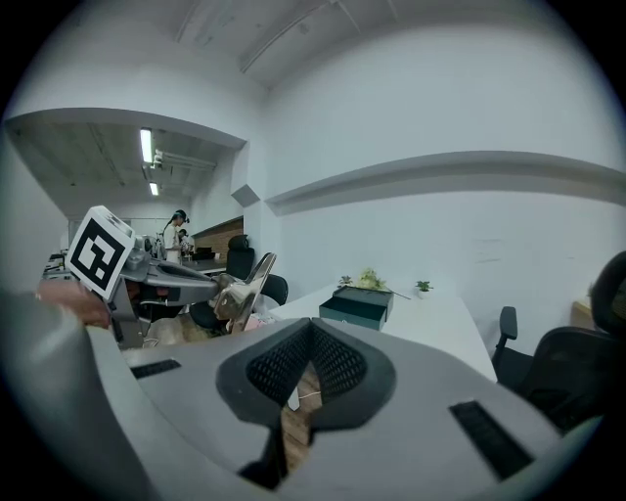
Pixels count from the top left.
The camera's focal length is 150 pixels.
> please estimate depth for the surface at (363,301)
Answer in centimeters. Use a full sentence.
The depth of the surface at (363,301) is 55.0 centimeters.
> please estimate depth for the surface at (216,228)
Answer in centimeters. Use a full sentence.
The depth of the surface at (216,228) is 281.5 centimeters.
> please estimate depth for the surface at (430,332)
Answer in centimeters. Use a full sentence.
The depth of the surface at (430,332) is 37.1 centimeters.
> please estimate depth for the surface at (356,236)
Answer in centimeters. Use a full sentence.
The depth of the surface at (356,236) is 96.5 centimeters.
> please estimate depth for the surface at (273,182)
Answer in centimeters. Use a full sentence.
The depth of the surface at (273,182) is 126.2 centimeters.
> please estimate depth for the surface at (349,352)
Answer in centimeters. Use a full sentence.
The depth of the surface at (349,352) is 6.8 centimeters.
